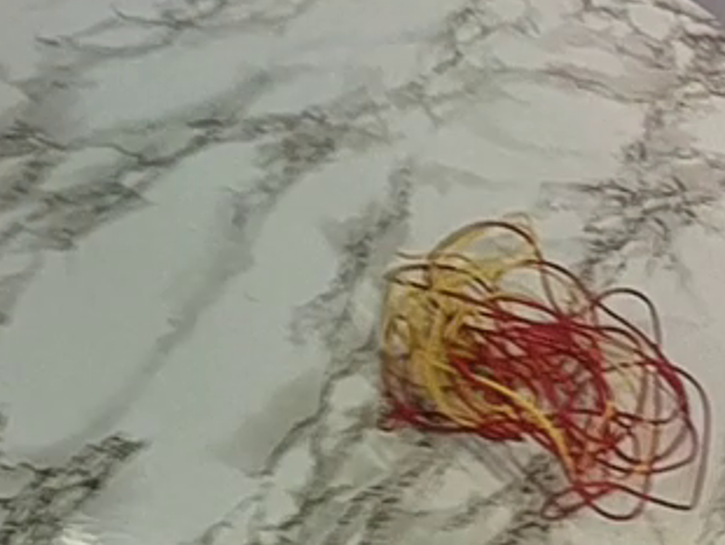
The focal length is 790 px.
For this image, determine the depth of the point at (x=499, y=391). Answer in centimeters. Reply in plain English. Looks like 31.0 centimetres.
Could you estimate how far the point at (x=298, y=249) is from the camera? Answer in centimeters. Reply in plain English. 34.8 centimetres or so.
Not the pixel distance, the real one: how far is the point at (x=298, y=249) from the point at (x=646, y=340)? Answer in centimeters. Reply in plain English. Just about 16.5 centimetres.
